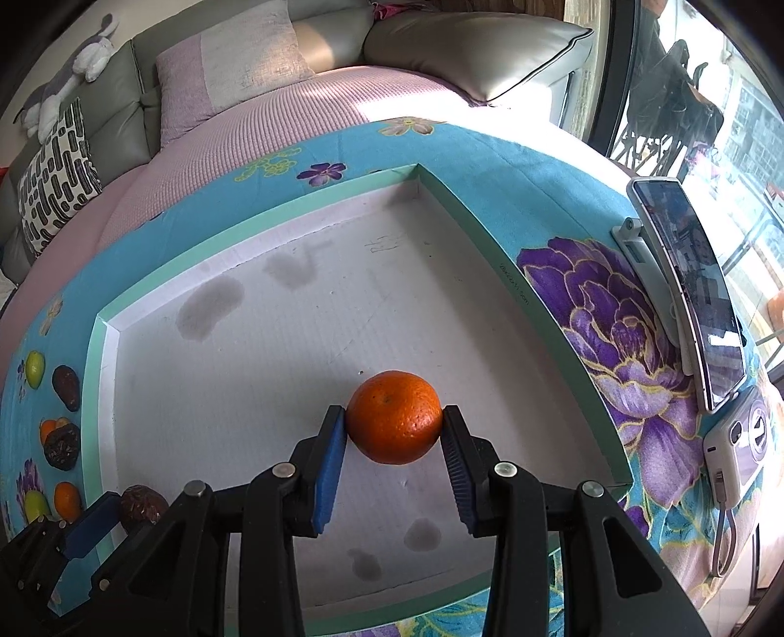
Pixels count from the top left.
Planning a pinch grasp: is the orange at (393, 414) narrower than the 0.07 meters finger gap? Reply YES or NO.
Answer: YES
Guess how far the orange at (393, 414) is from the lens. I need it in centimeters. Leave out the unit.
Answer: 10.6
